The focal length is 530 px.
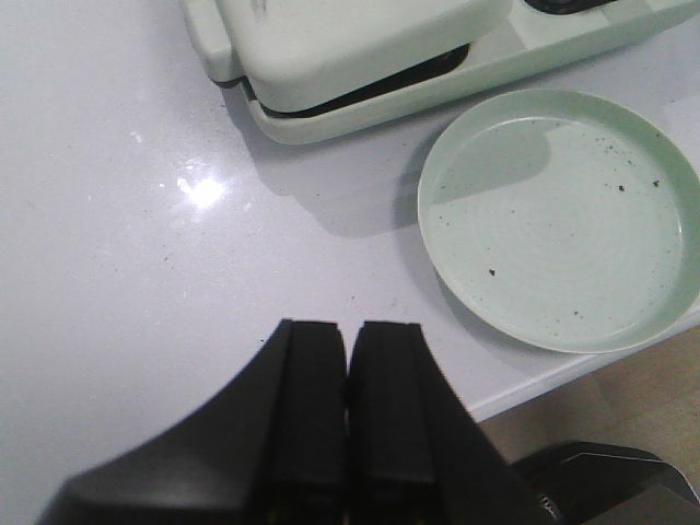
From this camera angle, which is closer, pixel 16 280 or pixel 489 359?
pixel 489 359

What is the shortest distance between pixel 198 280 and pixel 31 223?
0.410ft

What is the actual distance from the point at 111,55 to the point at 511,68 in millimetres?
303

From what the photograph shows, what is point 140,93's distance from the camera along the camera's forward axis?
16.12 inches

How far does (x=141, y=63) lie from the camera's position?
1.379ft

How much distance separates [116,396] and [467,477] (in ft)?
1.005

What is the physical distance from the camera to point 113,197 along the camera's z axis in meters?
0.376

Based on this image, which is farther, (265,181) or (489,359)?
(265,181)

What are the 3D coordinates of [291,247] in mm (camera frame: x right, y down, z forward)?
(-40, 6, 360)

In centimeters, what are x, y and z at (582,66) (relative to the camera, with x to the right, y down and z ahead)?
(17.5, -13.0, 40.9)

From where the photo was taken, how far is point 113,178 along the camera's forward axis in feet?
1.252

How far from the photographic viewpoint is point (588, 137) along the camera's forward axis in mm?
381

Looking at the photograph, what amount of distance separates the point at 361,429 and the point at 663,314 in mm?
307

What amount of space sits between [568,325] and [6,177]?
0.394 m

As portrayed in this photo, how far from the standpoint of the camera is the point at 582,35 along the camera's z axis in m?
0.350

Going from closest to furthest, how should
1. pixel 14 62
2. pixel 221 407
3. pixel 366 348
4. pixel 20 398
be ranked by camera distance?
pixel 221 407, pixel 366 348, pixel 20 398, pixel 14 62

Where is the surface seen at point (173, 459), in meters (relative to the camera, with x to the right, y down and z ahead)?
(-0.022, 0.027, 0.067)

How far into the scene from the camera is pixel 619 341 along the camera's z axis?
0.321 meters

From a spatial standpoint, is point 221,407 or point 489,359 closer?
point 221,407

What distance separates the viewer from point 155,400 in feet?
1.062

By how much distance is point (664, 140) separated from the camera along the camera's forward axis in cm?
36.2

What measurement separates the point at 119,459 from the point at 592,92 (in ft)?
1.361

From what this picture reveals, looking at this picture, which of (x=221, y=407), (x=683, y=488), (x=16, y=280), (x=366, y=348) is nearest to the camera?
(x=221, y=407)
